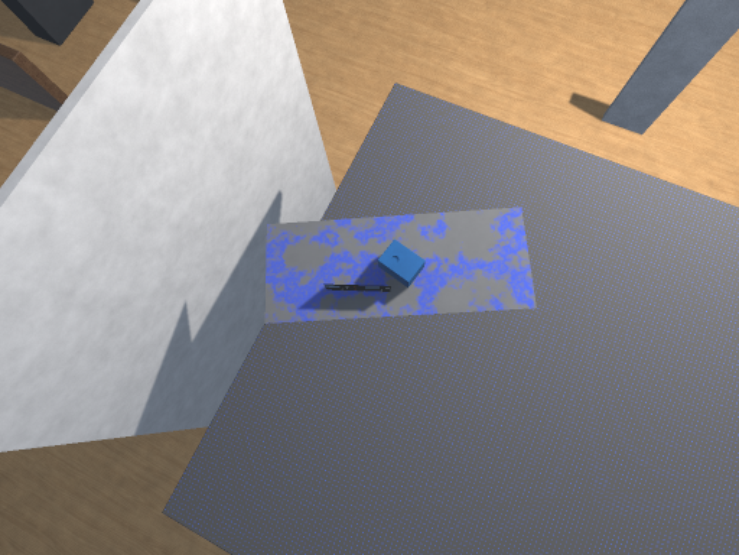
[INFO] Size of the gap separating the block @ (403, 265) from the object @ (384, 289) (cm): 2
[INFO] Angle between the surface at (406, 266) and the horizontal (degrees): 0
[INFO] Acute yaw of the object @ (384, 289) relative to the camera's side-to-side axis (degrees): 3
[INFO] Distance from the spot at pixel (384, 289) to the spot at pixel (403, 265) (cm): 7
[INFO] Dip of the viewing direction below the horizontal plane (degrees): 74
